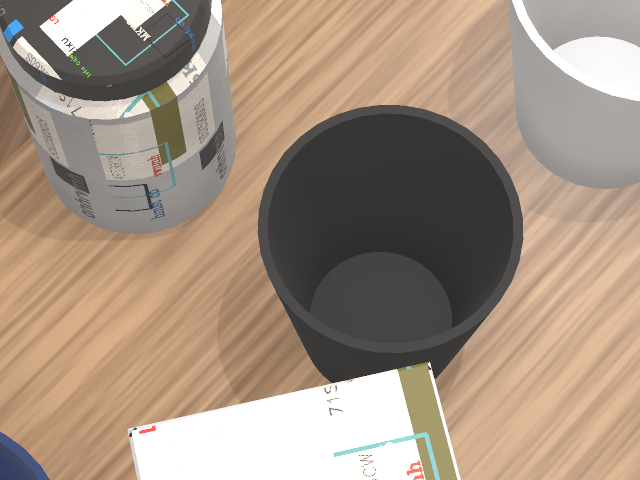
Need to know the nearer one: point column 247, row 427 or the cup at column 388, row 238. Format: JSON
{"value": "point column 247, row 427"}
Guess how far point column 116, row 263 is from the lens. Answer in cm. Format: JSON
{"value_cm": 62.4}
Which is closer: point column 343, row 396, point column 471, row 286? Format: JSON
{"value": "point column 343, row 396"}
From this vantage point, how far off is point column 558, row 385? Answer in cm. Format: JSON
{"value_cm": 60.8}
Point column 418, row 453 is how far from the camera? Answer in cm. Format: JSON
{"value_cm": 38.3}
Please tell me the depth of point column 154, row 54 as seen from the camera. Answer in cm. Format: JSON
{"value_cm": 51.5}
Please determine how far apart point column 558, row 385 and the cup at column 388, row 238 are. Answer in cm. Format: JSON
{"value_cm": 7.8}
